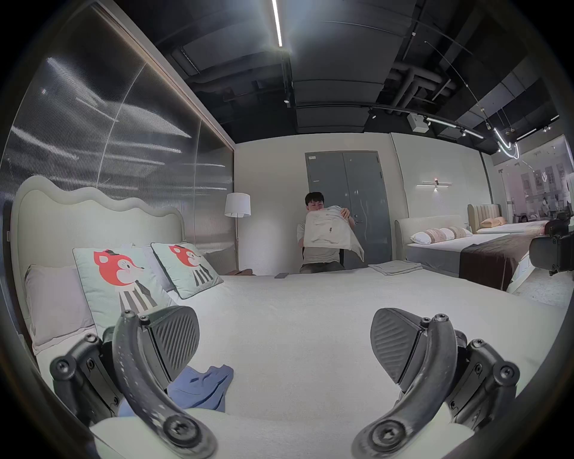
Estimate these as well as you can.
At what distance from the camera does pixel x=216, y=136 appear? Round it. 2.36 m
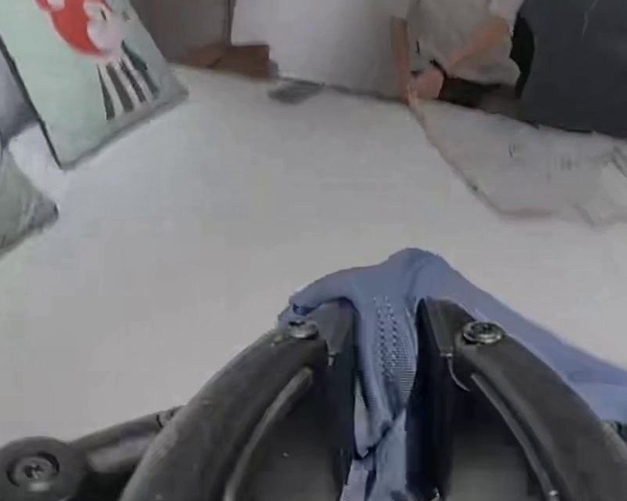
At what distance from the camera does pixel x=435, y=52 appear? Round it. 1.32 m
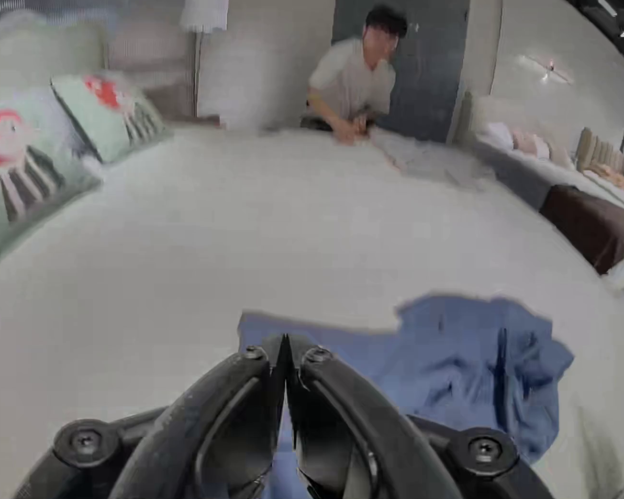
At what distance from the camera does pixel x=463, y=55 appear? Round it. 2.10 m
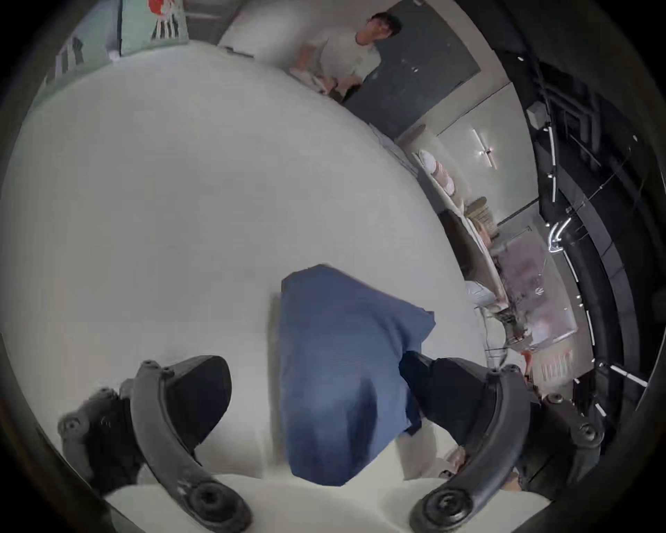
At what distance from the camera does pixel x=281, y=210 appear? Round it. 0.21 m
